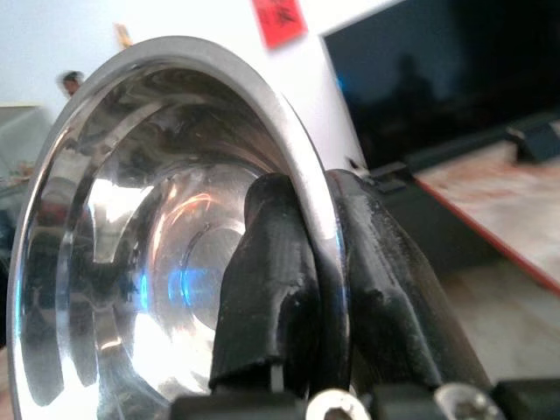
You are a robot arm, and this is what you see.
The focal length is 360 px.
> what is distance of pixel (269, 109) to the camera
7.2 cm
> What's the camera's distance to pixel (80, 154)?
13.9 cm
> Give me the depth of pixel (109, 256).
15.4 cm
> From the camera, how far is pixel (226, 295)?
6.0 cm
> Please give distance of pixel (226, 295) from pixel (109, 256).
11.4 cm
